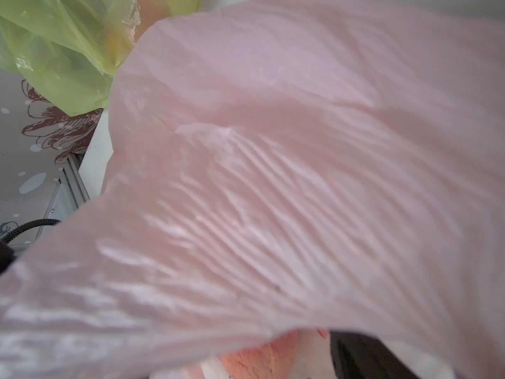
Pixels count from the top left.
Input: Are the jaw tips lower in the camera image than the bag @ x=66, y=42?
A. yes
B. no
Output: A
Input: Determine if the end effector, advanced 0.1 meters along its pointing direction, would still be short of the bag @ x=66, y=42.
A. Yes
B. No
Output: A
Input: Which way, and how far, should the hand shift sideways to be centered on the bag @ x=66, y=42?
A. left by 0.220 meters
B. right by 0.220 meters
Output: A
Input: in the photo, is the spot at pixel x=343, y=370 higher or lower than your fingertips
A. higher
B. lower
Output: B
